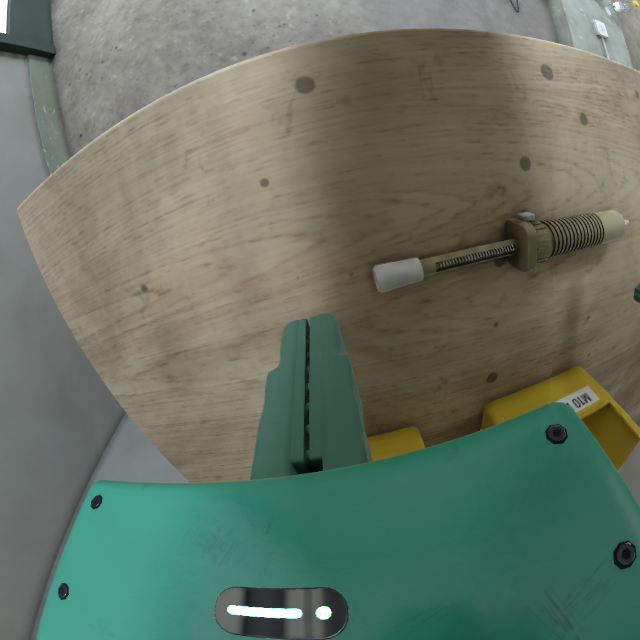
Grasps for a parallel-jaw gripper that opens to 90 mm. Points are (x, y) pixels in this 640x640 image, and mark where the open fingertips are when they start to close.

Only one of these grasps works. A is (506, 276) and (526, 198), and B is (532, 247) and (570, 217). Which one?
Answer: A

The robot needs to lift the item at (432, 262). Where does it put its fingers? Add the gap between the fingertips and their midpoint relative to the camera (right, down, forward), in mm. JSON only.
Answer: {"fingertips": [[516, 195], [521, 273]], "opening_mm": 63, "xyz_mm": [150, -62, 182]}

